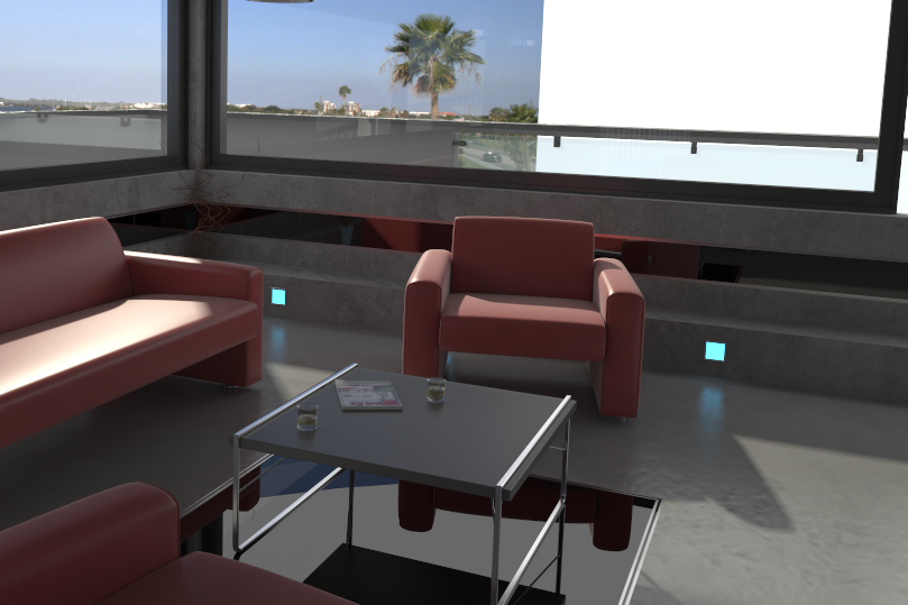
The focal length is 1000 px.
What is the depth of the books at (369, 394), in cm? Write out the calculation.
Opposite edges: (338, 396), (397, 395)
Actual span ~ 23.2 cm
Apparent span = sqrt((397 - 338)**2 + (396 - 395)**2) = 59 px
Depth = focal length * actual span / apparent span = 1000 * 23.2 / 59 = 393.2 cm
